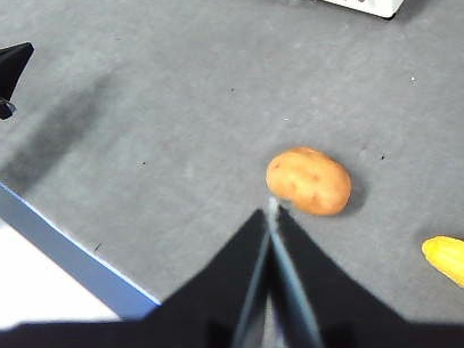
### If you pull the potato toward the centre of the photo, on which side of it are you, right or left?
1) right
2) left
2)

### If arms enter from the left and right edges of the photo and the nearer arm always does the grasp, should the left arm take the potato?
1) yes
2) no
2)

